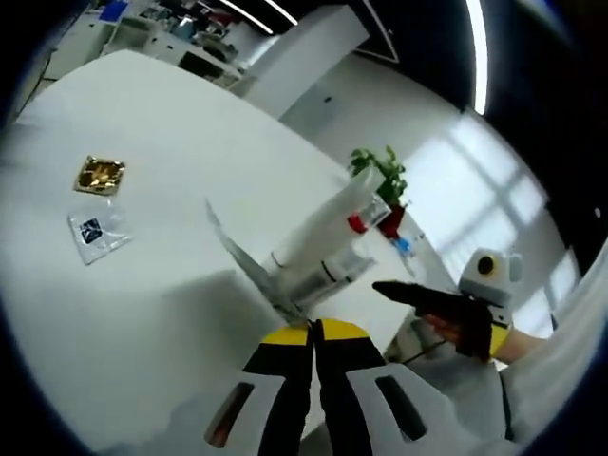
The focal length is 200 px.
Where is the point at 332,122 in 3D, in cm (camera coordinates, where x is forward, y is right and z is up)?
(296.9, 38.7, 170.8)

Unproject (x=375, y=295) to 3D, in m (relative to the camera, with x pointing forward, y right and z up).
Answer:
(0.470, 0.170, -0.175)

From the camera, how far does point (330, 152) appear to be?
2.960 metres

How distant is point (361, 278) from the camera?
47.3cm

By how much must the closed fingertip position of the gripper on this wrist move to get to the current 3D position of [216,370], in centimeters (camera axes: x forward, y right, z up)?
(0.6, -7.8, -7.6)

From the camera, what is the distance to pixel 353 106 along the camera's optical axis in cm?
276.7

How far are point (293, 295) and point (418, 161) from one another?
2.613 m

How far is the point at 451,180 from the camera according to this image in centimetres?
195.8

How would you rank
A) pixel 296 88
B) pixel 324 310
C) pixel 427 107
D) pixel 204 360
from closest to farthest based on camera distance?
pixel 204 360, pixel 324 310, pixel 427 107, pixel 296 88

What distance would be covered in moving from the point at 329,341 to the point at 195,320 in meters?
0.139

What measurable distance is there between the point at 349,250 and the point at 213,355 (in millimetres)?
168

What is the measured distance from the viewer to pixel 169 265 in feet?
0.541

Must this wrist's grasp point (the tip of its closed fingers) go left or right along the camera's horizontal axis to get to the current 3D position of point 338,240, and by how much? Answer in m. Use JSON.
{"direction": "right", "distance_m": 0.039}

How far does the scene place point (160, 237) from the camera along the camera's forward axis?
0.571ft

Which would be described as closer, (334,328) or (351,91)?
(334,328)

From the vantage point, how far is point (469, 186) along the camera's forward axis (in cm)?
181.6

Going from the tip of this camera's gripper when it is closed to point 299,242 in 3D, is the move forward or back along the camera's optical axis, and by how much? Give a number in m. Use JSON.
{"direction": "forward", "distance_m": 0.099}

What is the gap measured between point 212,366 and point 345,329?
5.18 inches

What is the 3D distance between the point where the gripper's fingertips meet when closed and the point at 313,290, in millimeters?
97

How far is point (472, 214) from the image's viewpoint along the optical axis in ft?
5.869

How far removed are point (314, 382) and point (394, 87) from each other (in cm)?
350.2

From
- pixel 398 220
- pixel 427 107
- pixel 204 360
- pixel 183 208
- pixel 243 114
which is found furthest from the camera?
pixel 427 107

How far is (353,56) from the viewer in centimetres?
283.2

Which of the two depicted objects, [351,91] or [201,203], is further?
[351,91]

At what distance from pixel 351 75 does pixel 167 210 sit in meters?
3.886

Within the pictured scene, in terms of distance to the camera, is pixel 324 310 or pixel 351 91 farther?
pixel 351 91

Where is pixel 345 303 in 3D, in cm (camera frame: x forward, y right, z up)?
(35.0, 6.8, -14.1)
